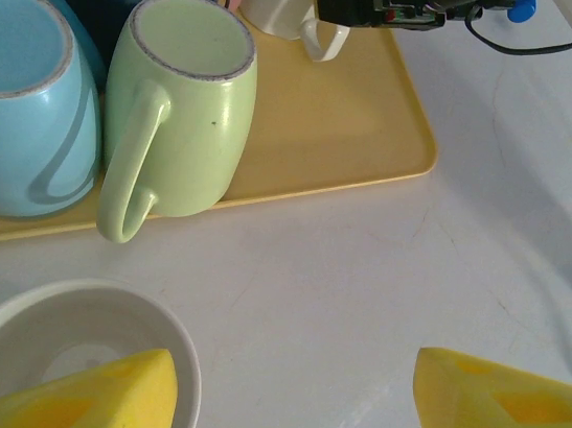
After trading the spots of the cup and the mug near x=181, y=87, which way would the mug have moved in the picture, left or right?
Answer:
right
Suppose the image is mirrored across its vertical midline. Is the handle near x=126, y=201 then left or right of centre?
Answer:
right
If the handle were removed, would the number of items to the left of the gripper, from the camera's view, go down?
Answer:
yes
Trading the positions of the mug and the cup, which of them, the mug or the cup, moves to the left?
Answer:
the cup
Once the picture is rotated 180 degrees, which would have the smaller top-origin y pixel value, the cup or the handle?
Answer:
the handle
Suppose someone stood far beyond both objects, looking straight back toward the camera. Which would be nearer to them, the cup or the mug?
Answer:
the cup
